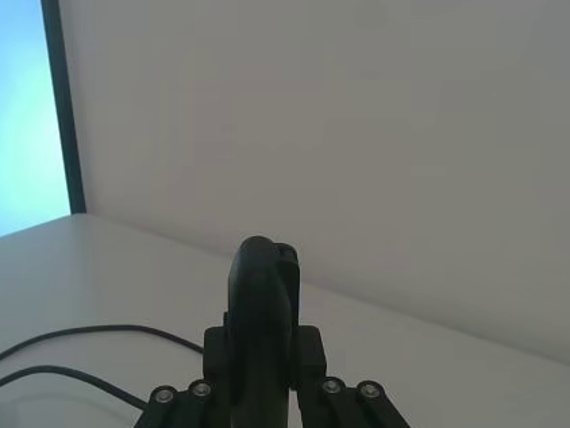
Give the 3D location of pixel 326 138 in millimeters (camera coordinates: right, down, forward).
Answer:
(41, -77, 550)

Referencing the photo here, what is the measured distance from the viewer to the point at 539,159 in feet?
1.47

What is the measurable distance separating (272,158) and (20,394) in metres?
0.34

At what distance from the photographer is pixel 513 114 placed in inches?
17.65

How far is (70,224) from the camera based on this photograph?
735 mm

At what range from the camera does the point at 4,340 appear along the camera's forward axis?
0.46m

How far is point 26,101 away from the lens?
0.89 m

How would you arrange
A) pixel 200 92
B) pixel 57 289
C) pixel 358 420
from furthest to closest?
pixel 200 92 > pixel 57 289 > pixel 358 420

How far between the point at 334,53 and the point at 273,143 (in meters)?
0.12

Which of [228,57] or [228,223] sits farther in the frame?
[228,223]

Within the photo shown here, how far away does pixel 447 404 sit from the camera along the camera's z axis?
1.346 feet

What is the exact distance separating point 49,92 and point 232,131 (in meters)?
0.42

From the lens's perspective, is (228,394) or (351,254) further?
(351,254)

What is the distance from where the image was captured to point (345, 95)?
524mm

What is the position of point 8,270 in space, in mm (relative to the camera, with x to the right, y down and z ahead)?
(-317, 65, 581)

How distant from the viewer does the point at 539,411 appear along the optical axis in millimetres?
406

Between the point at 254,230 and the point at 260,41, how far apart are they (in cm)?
21.4

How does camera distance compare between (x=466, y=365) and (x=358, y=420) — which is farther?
(x=466, y=365)

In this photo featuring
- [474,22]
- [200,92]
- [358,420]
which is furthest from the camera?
[200,92]

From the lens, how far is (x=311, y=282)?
0.61 metres

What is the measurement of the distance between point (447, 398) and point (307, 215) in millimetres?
246

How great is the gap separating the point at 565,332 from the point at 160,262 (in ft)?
1.38

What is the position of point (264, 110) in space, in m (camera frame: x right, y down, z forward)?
(-0.024, -0.112, 0.579)
